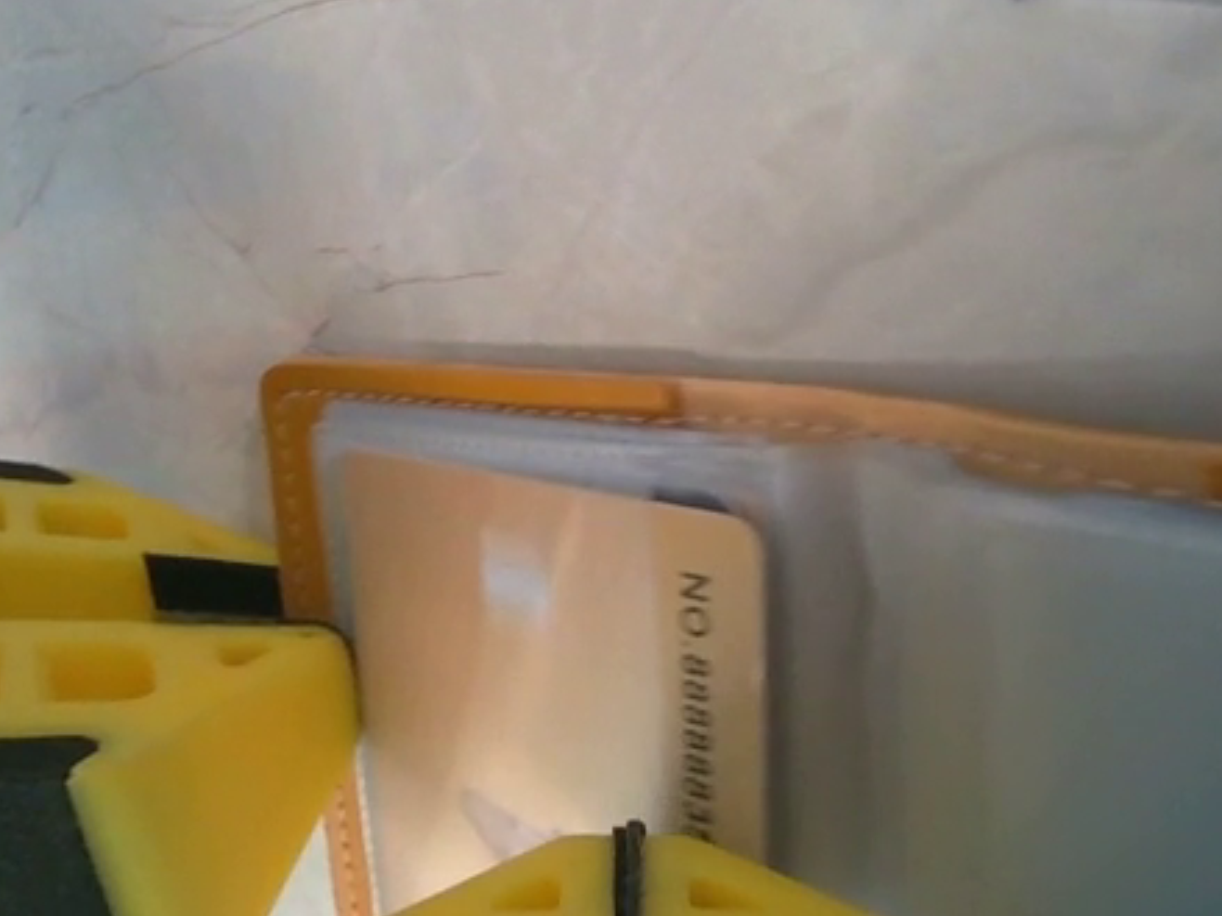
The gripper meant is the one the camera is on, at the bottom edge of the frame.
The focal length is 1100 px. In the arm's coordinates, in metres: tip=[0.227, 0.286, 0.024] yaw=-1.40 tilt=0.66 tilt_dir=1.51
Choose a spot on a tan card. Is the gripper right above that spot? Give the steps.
Tan card: at (558, 641)
Spot straight below the gripper: (690, 836)
Error right in the image: about -0.016 m
Error up in the image: about 0.015 m
Image right, in the arm's axes = (cos(yaw), sin(yaw)) = (cos(-1.40), sin(-1.40)) = (0.170, -0.985)
Image up, in the arm's axes = (-sin(yaw), cos(yaw)) = (0.985, 0.170)
Move = error right * image right + error up * image up = -0.016 * (0.170, -0.985) + 0.015 * (0.985, 0.170) = (0.012, 0.018) m
New position = tip + move = (0.227, 0.286) + (0.012, 0.018) = (0.239, 0.304) m
Distance to move = sqrt(0.012^2 + 0.018^2) = 0.022 m
Lined up (within 0.02 m)? 0.022 >= 0.02, so no
